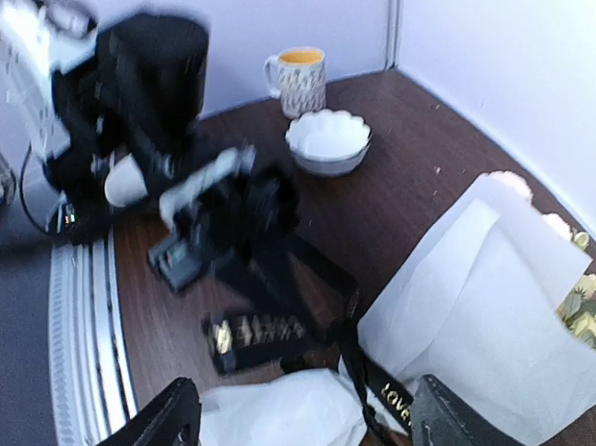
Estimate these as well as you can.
Question: Estimate how far from the lens the surface at (216, 10) is. [cm] No need to be exact. Just the number.
Answer: 55

Question: Which sits further from the lens, the surface at (215, 339) or the surface at (513, 68)?
Answer: surface at (513, 68)

Question: How far back from the lens is the surface at (40, 272)? [cm] No need to be exact. Just the number.
Answer: 42

Question: Tell me how far it is between the surface at (215, 339) and the surface at (433, 121). [cm] No need to be exact. Just the number.
Answer: 61

